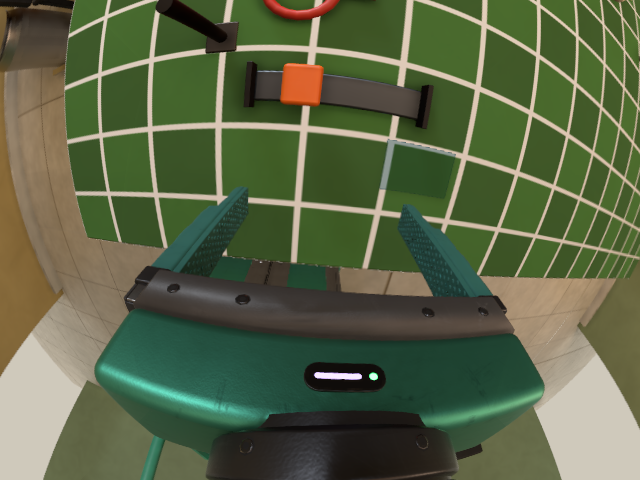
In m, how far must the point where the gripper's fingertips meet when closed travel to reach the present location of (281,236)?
0.234

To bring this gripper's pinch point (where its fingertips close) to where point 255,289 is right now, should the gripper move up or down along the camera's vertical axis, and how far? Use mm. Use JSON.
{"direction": "down", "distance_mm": 42}

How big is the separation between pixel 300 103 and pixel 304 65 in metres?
0.050

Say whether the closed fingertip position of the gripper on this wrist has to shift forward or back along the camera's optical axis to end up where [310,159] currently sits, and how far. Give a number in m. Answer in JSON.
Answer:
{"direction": "forward", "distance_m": 0.158}

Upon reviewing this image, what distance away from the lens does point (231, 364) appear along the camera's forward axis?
0.168 ft

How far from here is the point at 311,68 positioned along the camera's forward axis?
0.845 ft

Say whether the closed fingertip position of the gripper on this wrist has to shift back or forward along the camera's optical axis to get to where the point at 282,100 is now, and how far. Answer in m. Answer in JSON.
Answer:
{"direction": "forward", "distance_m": 0.072}

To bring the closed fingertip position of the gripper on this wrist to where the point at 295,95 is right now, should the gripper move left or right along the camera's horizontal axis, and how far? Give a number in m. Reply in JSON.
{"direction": "left", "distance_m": 0.035}

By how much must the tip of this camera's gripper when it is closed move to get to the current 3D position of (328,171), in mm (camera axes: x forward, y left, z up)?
(167, -8, 77)

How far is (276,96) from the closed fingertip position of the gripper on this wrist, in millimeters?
212

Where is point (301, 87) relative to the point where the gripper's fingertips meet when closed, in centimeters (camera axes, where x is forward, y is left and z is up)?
(6.3, 2.7, 16.0)

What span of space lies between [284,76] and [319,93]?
49 millimetres

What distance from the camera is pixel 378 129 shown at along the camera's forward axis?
34.0 centimetres

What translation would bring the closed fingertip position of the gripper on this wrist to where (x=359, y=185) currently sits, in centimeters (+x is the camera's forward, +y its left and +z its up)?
(17.7, -5.7, 5.8)

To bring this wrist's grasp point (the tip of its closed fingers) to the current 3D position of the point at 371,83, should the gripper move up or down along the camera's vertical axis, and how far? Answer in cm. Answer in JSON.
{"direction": "up", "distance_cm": 19.1}

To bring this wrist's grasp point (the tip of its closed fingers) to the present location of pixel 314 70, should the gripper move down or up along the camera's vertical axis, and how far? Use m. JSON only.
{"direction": "up", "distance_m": 0.179}

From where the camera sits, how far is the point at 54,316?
189.1 cm

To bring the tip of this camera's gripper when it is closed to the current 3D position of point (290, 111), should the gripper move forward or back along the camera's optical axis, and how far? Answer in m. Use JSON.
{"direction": "forward", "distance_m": 0.122}

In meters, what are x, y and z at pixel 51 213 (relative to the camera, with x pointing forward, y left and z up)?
(1.199, 2.167, 0.214)

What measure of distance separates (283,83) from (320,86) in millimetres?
46
